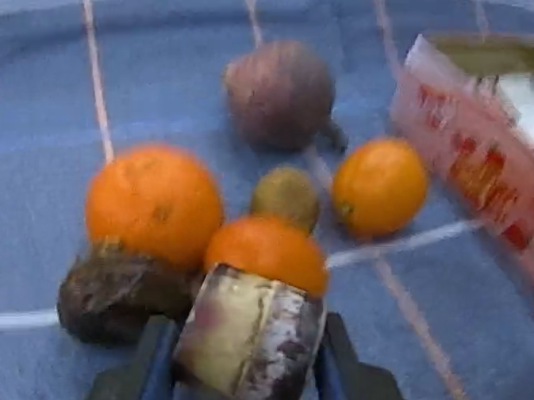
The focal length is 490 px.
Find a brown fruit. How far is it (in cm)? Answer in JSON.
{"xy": [282, 88], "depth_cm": 19.3}
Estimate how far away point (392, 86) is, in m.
0.273
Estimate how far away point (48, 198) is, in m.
0.182
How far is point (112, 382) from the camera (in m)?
0.093
